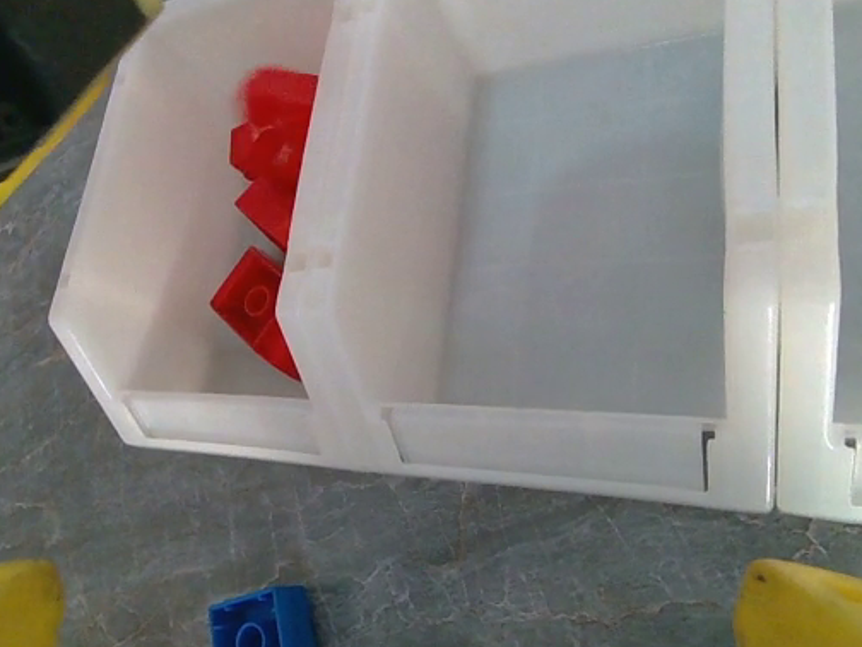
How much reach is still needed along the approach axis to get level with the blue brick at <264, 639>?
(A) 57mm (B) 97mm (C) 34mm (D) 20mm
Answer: B
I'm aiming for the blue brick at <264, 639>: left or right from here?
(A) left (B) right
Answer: A
